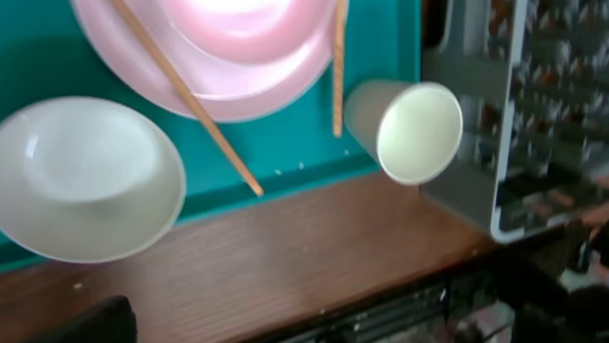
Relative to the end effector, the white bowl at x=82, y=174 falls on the left.
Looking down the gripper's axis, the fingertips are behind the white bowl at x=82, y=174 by 183 millimetres.
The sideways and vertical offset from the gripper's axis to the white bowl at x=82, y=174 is 174 millimetres left and 49 millimetres down.
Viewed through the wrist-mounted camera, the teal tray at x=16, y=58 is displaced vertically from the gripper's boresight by 30 millimetres up.
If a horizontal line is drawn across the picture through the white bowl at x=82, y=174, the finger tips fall below it.
